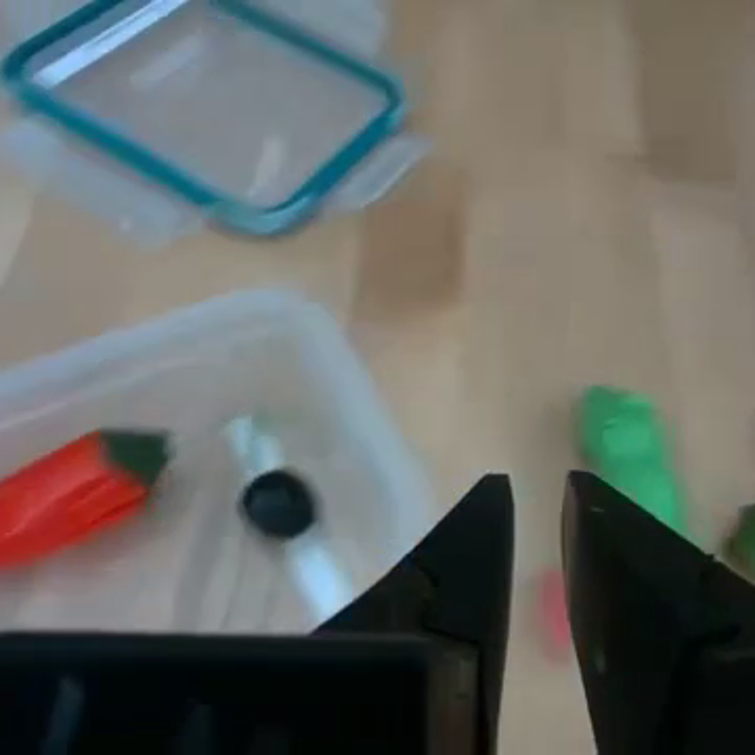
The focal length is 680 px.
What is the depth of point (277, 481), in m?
0.23
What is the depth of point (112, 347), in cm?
26.4
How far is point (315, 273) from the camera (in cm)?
29.5
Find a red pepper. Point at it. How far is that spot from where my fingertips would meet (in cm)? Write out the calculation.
Where the fingertips would meet: at (539, 503), depth: about 11.0 cm
Red pepper: at (19, 500), depth: about 20.9 cm
Forward = object depth - fingertip depth = 20.9 - 11.0 = 9.9 cm
Right of the fingertips: about -15.2 cm
Down from the fingertips: about 1.7 cm
Total distance = sqrt(forward^2 + right^2 + down^2) = sqrt(9.9^2 + (-15.2)^2 + 1.7^2) = 18.2 cm
